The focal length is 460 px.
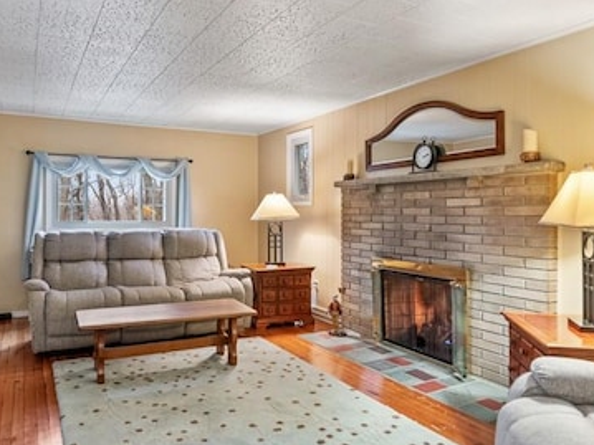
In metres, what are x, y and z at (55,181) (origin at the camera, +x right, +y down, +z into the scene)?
(-2.89, -0.49, 5.18)

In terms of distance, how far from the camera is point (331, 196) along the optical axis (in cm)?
516

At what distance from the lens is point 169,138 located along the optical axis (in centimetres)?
587

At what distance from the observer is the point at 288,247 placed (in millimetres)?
5929

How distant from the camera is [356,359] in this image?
386 centimetres

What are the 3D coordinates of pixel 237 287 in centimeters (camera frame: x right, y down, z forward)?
(-63, 65, 461)

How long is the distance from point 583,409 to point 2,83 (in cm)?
452

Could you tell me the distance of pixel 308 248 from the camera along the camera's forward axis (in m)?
5.57

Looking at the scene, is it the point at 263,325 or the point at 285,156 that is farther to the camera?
the point at 285,156

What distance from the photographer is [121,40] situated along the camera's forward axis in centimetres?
289

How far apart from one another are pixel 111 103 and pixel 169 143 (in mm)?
1369

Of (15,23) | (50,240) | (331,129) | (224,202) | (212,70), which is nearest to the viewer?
(15,23)

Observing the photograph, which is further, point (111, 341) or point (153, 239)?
point (153, 239)

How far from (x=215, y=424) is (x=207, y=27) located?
233cm

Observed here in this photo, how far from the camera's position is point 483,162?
11.7 ft

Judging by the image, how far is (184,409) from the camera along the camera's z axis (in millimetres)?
2744

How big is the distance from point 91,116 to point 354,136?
3.01 metres

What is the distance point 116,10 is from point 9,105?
9.39 ft

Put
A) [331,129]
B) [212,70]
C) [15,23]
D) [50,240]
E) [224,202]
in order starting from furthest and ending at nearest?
1. [224,202]
2. [331,129]
3. [50,240]
4. [212,70]
5. [15,23]

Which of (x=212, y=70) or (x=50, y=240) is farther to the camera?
(x=50, y=240)

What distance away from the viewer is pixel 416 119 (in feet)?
13.3

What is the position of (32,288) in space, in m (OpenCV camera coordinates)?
(-2.26, 0.56, 3.69)

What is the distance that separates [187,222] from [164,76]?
8.25 ft
